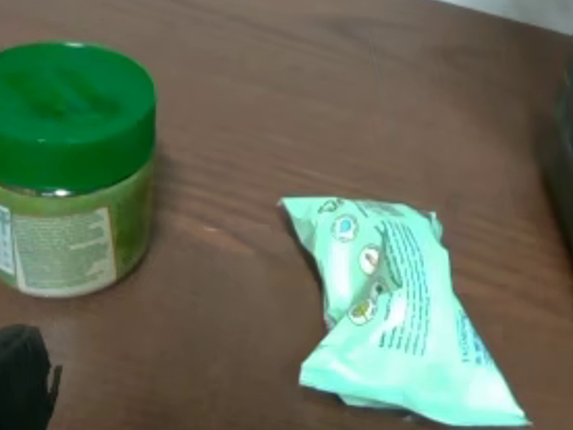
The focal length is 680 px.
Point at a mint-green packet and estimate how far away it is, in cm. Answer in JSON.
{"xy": [399, 356], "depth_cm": 24.0}
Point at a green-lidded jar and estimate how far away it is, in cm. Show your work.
Pixel: (59, 96)
Opposite edges: (59, 42), (59, 296)
Apparent size = 296 - 42 = 254 px
True size ≈ 9.9 cm
Distance = focal length · true size / apparent size = 680 · 9.9 / 254 = 26.5 cm
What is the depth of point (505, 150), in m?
0.439
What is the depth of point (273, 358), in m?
0.272
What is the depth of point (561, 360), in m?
0.308
